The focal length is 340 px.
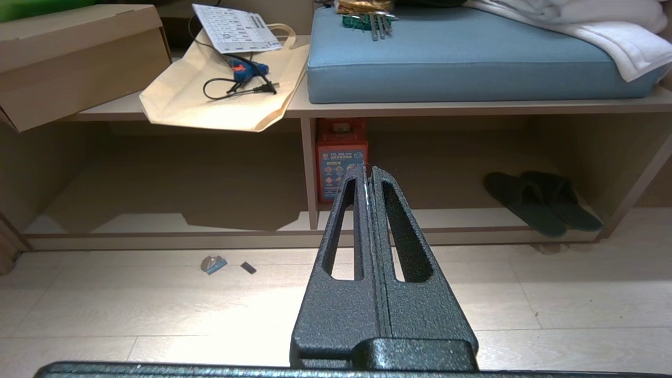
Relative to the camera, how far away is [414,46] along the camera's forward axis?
2.314 ft

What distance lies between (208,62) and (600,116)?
1.063 metres

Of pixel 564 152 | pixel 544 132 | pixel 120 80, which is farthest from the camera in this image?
pixel 544 132

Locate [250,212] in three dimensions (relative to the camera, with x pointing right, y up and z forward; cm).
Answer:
(-24.4, -5.6, 97.5)

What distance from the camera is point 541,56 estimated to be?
26.79 inches

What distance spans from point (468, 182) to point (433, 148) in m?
0.194

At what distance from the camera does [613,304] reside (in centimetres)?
83.3

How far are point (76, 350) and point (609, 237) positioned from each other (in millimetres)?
1420

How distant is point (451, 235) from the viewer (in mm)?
947

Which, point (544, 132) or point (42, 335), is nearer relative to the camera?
point (42, 335)

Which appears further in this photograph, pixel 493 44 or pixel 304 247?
pixel 304 247

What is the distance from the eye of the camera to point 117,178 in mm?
1100

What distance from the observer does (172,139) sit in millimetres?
1248

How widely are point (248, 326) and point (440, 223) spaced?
560 mm

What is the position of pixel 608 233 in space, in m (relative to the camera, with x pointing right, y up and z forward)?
(0.761, -0.113, 0.947)

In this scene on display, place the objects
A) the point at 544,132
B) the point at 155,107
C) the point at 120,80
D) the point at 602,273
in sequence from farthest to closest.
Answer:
the point at 544,132
the point at 602,273
the point at 120,80
the point at 155,107

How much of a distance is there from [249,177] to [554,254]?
0.922 m

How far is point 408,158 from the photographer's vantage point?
1159mm

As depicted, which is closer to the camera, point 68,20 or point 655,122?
point 68,20

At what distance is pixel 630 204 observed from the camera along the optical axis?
87.4 cm

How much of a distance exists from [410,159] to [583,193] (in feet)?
1.694

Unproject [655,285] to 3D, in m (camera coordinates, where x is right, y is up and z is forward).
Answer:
(0.818, -0.238, 0.870)

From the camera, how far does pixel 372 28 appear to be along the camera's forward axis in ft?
2.522
